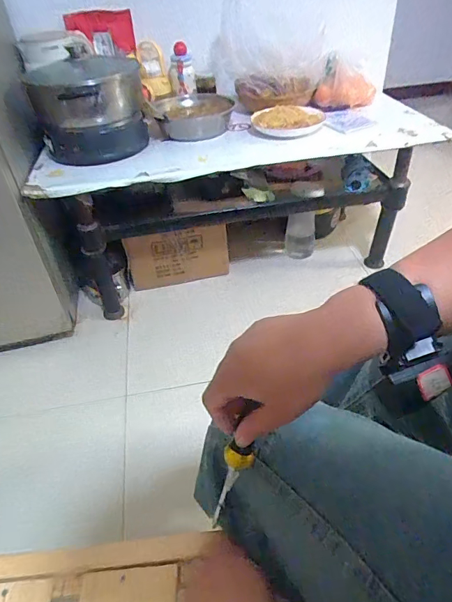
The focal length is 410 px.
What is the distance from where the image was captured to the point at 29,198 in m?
0.945

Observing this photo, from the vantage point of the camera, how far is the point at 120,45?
1.266 m

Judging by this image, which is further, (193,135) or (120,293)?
(120,293)

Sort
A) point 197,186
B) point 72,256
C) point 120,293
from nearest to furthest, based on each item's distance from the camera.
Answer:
point 197,186 < point 72,256 < point 120,293

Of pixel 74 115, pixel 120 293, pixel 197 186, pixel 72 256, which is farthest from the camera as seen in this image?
pixel 120 293

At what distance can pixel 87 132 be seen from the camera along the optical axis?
0.963 metres

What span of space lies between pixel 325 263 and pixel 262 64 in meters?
0.626

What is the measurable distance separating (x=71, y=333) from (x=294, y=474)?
1.020 metres

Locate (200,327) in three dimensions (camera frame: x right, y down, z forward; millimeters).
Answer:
(-79, 84, 1268)

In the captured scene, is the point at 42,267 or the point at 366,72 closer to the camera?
the point at 42,267

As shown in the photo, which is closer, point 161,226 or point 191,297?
point 161,226

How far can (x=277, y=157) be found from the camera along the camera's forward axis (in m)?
1.081

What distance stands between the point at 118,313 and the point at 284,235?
0.607m

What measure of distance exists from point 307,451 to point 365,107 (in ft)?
3.817

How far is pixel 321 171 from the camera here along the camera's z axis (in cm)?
118.6

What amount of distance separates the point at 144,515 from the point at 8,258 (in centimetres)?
71.0

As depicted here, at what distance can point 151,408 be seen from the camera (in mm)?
989

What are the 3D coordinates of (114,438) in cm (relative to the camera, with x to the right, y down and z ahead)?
(-26.8, 33.2, 98.5)

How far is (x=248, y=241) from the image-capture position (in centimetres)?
136.2

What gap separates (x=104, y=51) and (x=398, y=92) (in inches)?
69.45

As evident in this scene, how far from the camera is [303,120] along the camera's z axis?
111.4cm

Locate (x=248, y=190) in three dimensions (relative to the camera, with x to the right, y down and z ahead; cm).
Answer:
(6.1, -29.9, 110.6)

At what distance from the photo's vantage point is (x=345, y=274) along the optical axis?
134.5cm
